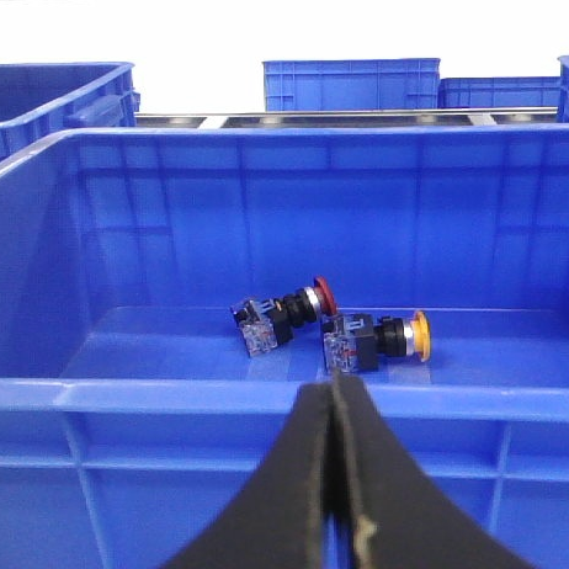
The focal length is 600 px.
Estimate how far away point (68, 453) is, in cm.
20.2
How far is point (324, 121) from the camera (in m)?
1.14
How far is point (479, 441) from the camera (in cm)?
19.4
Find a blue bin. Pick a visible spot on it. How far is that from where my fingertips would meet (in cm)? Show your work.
Where the fingertips would meet: pixel (335, 425), depth ≈ 11.7 cm
Blue bin: pixel (314, 85), depth ≈ 148.6 cm
Forward = object depth - fingertip depth = 148.6 - 11.7 = 136.9 cm
Right of the fingertips ≈ -1.7 cm
Down from the fingertips ≈ -45.7 cm
Straight-line distance = √(forward² + right² + down²) = √(136.9² + (-1.7)² + (-45.7)²) = 144.3 cm
